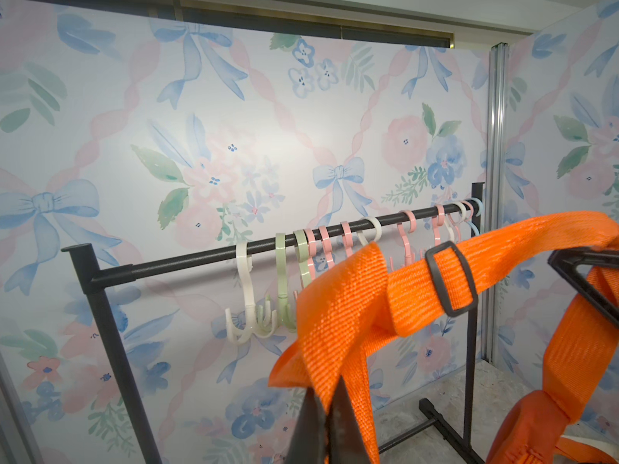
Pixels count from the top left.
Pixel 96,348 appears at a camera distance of 50.6 centimetres.
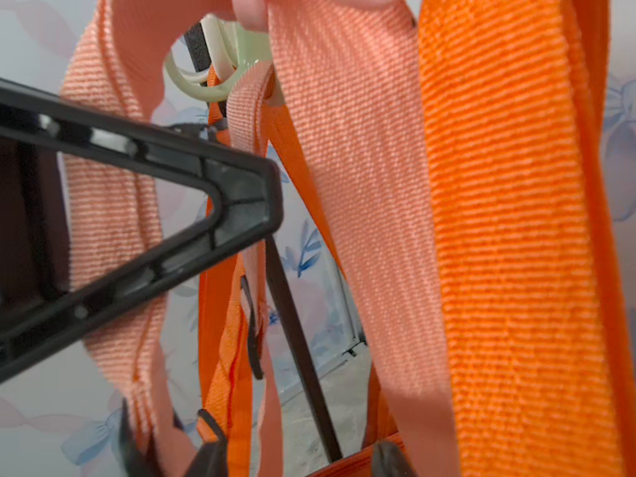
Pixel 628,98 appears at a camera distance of 30.1 centimetres.
